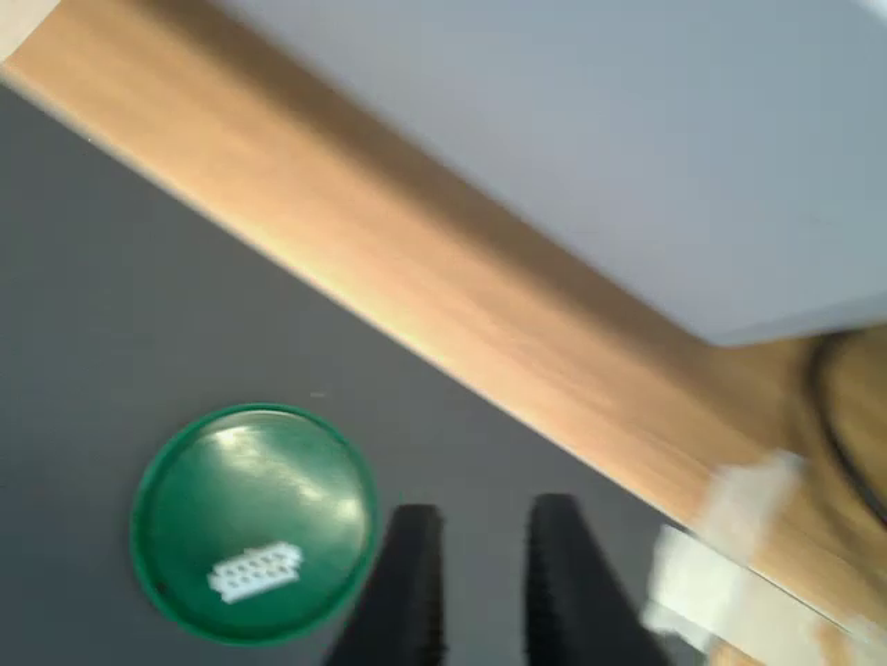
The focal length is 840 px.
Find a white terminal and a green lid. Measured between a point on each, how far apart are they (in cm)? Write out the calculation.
White terminal: pixel (266, 568), depth ~ 31.6 cm
Green lid: pixel (254, 477), depth ~ 32.0 cm
Offset in the image plane ~ 3.3 cm
Depth offset = 32.0 - 31.6 = 0.4 cm
Total distance = sqrt(offset in the image plane**2 + depth offset**2) = sqrt(3.3**2 + 0.4**2) = 3.3 cm
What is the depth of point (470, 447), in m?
0.345
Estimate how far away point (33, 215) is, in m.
0.317
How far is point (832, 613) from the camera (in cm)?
37.5
